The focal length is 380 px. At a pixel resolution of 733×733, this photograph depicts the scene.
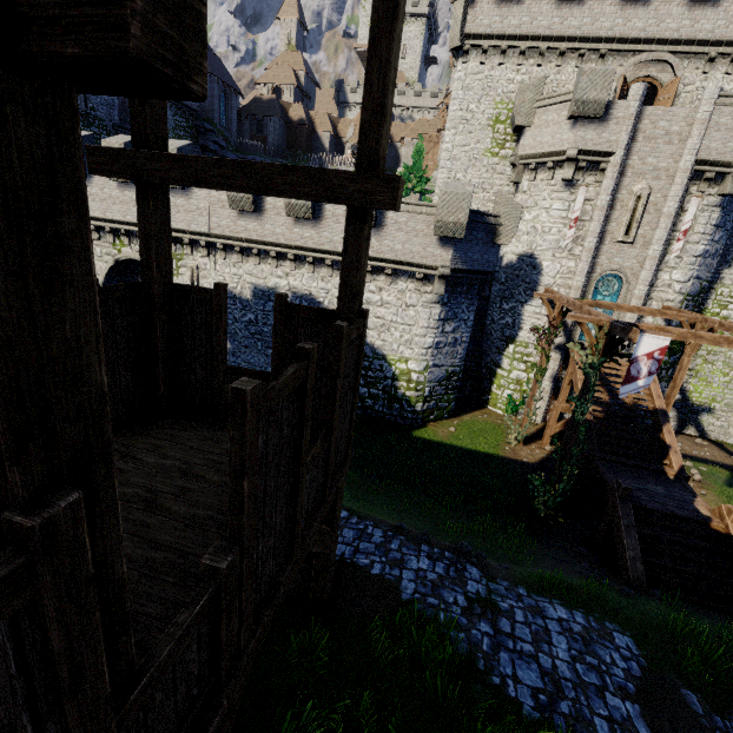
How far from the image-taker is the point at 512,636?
6566 mm

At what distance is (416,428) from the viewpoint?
20155 mm

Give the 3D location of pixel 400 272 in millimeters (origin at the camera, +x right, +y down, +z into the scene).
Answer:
(1626, -4530, 18178)

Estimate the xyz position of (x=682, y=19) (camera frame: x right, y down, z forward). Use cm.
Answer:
(1546, -1696, 1835)

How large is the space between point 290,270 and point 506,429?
48.1 ft

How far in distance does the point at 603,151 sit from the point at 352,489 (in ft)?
62.8

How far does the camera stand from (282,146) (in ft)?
190

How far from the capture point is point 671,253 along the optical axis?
18.8m

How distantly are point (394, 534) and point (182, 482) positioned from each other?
5674mm

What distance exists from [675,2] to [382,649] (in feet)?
96.0

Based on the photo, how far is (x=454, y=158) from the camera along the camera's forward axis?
2273cm

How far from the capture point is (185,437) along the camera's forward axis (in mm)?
5519

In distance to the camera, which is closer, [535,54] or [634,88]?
[634,88]

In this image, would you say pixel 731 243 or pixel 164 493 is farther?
pixel 731 243

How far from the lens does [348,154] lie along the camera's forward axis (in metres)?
59.8

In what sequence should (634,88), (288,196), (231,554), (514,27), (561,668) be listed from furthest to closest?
(514,27) > (634,88) > (561,668) > (288,196) > (231,554)

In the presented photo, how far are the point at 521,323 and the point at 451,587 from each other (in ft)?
56.7

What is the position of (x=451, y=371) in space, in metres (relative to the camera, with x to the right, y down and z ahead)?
(4.64, 0.28, 20.48)

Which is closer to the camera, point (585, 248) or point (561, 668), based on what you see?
point (561, 668)

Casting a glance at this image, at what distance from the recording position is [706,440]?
21.7 m

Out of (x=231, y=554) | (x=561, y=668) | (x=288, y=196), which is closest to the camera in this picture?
(x=231, y=554)

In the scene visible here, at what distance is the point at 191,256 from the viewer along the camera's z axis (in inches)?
808

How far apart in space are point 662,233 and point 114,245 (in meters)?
28.8
